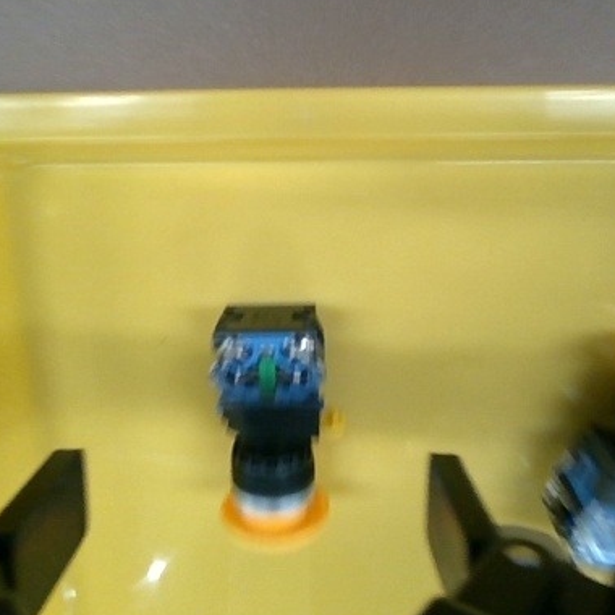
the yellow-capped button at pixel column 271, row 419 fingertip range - 4 cm.
